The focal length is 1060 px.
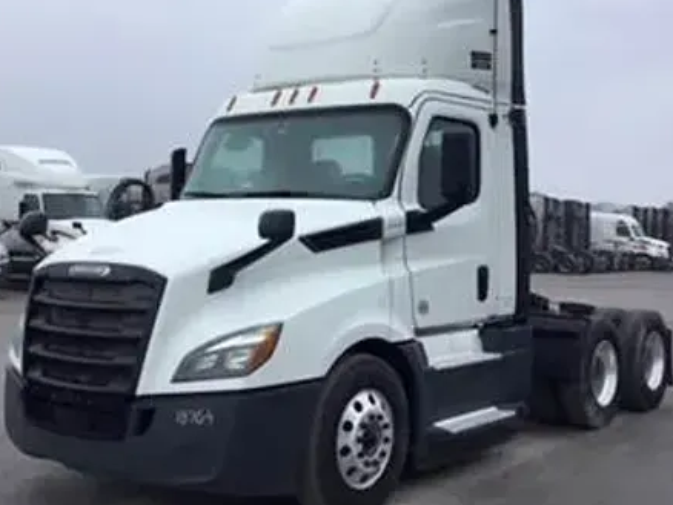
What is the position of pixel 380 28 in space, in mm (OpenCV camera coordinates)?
(321, -1644, 7673)

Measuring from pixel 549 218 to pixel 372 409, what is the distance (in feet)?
127

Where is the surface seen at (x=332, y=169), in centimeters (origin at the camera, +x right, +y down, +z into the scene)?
(-3, -55, 691)

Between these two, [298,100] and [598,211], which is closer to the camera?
[298,100]

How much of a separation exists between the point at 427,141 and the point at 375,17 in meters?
1.32

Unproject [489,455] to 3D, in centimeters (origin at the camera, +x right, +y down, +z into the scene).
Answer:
(116, 154, 809)

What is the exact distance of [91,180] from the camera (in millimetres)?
32320

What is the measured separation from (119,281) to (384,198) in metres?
1.78

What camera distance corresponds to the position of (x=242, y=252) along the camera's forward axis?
589 cm

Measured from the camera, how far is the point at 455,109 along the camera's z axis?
7.27 meters

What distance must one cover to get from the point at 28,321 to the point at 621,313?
5.72 metres

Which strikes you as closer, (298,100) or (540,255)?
(298,100)

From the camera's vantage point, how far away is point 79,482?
7107 millimetres

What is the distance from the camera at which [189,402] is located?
5.60 metres

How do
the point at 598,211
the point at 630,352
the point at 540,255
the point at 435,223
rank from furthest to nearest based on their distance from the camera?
the point at 598,211
the point at 540,255
the point at 630,352
the point at 435,223

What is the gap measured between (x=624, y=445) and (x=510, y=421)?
1027 mm

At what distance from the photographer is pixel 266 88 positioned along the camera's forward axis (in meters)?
8.03

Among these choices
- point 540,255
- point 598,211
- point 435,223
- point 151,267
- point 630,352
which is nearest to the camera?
point 151,267

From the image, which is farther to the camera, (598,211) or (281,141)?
(598,211)

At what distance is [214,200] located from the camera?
714 centimetres

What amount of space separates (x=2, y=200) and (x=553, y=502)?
22.8 meters

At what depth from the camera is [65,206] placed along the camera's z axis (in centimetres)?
2642

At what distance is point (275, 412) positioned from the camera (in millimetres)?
5697
